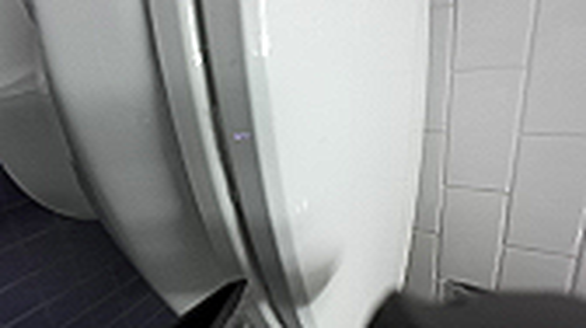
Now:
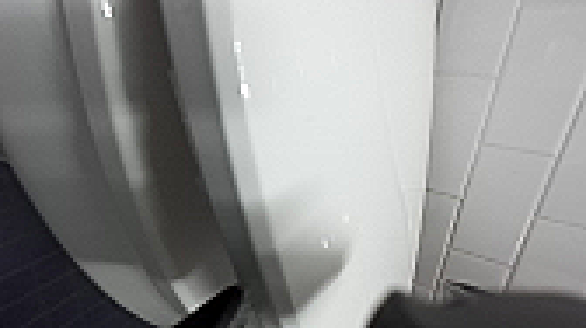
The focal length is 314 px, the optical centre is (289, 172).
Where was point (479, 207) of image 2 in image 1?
[529, 199]
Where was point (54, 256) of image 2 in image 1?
[109, 298]
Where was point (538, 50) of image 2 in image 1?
[565, 34]
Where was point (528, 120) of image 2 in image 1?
[567, 104]
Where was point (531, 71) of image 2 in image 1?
[562, 55]
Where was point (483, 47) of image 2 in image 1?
[506, 39]
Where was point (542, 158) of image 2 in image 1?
out of view
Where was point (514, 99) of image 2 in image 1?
[548, 85]
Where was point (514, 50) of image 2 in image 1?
[539, 38]
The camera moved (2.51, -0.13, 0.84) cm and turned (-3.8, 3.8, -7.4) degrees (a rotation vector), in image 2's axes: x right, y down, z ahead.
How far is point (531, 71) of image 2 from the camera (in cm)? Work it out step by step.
In image 1: (562, 55)
Lens distortion: small
With the camera's turn undone = (562, 55) rotated by (3.8, -3.8, 7.4) degrees = (546, 72)
Parallax in x = 546 - 531 = 15 px
Pixels from centre = 546 - 289 = 257 px
Depth = (focal length · move right - pixels from centre · move ahead) / parallax = (314 · 2.51 - 257 · 0.84) / 15 = (788.14 - 215.88) / 15 = 572.26 / 15 = 38.2 cm
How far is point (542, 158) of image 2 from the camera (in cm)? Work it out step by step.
In image 1: out of view, so can't triangulate
Depth ≈ 38.7 cm
